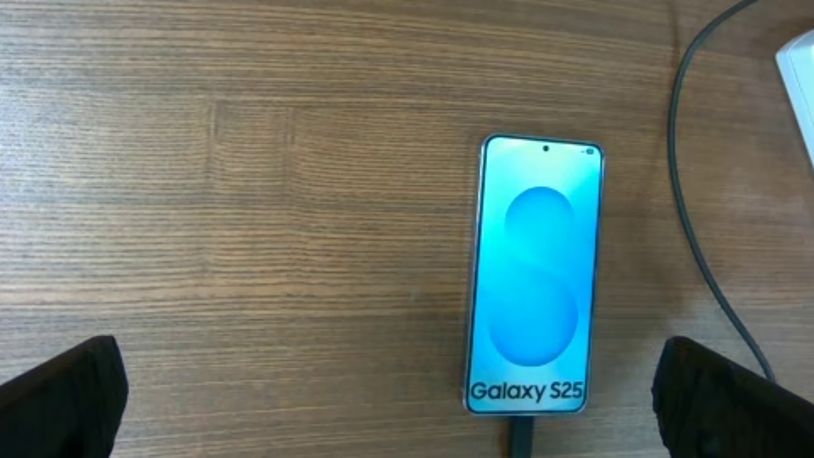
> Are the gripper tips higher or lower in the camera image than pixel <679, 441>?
higher
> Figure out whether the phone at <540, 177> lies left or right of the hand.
right
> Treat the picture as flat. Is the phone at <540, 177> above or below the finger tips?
above
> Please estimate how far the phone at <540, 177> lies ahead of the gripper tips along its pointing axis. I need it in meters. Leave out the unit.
0.190
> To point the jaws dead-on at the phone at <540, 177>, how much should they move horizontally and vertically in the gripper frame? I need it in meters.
0.076 right, 0.059 down
